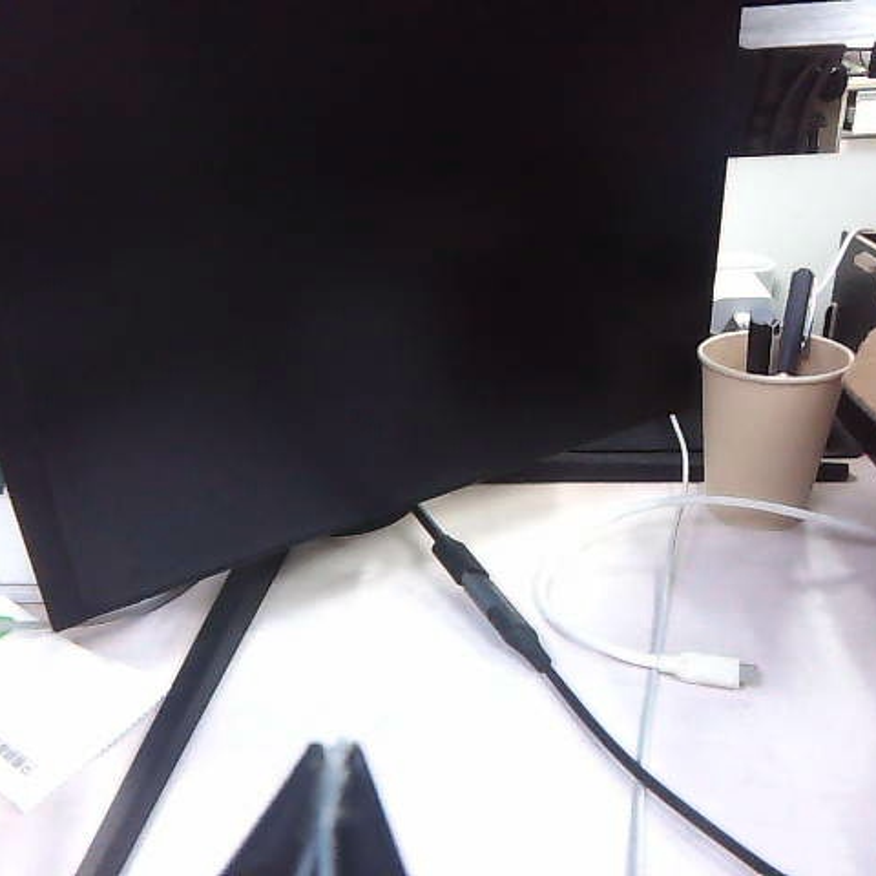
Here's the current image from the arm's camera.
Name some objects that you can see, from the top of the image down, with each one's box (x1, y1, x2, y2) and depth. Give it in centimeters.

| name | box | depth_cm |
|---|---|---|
| black pen | [776, 268, 814, 374] | 45.0 |
| black pen | [746, 319, 774, 374] | 39.3 |
| brown paper cup | [697, 332, 854, 527] | 42.6 |
| black cable | [412, 506, 785, 876] | 40.8 |
| black cable | [77, 553, 285, 876] | 41.1 |

